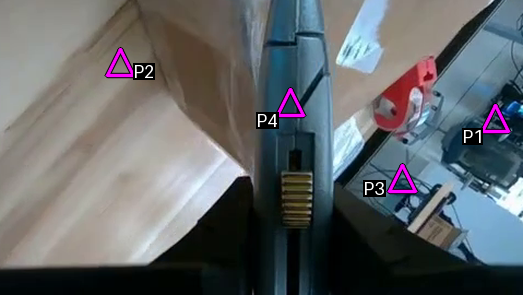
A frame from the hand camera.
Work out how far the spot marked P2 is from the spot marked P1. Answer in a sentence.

The distance separating the spot marked P2 and the spot marked P1 is roughly 396 centimeters.

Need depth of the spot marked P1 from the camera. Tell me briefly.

The depth of the spot marked P1 is 341 centimeters.

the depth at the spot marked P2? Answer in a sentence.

Looking through the camera, the spot marked P2 is about 19 centimeters away.

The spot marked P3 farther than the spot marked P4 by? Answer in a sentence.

The offset in depth of the spot marked P3 relative to the spot marked P4 is 315 centimeters.

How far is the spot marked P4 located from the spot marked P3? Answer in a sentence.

The straight-line distance between the spot marked P4 and the spot marked P3 is 340 centimeters.

